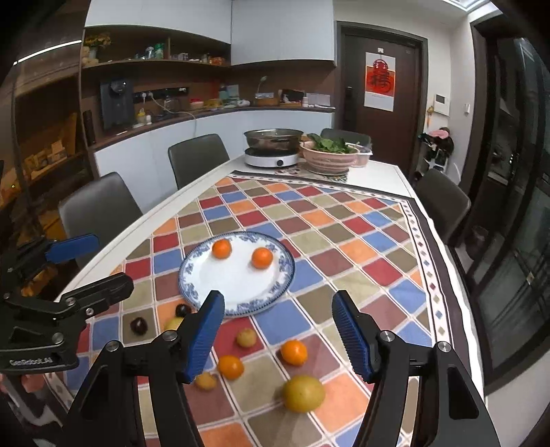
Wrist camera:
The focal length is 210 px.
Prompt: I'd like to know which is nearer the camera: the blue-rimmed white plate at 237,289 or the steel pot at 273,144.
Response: the blue-rimmed white plate

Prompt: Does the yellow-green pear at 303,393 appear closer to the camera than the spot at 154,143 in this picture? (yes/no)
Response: Yes.

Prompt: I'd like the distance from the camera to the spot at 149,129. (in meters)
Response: 0.94 m from the camera.

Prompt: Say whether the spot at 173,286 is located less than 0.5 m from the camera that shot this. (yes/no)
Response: Yes.

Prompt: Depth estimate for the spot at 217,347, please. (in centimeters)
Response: Maybe 26 cm.

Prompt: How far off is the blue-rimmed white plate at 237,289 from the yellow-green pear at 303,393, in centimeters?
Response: It comes to 21 cm.

